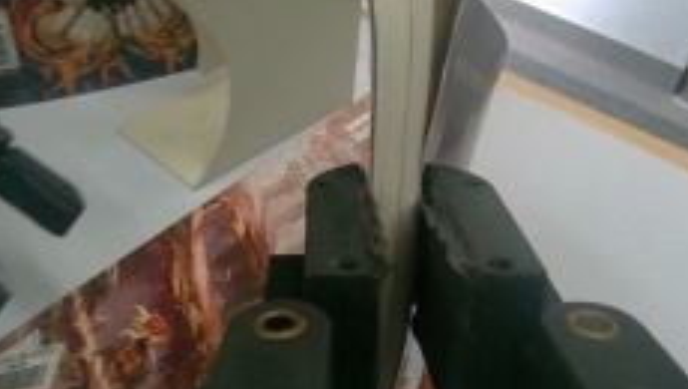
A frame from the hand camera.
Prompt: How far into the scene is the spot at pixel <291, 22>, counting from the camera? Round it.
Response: 0.36 m

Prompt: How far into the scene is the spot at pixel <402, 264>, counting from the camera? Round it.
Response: 0.10 m

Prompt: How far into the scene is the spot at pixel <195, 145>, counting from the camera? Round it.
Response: 0.41 m

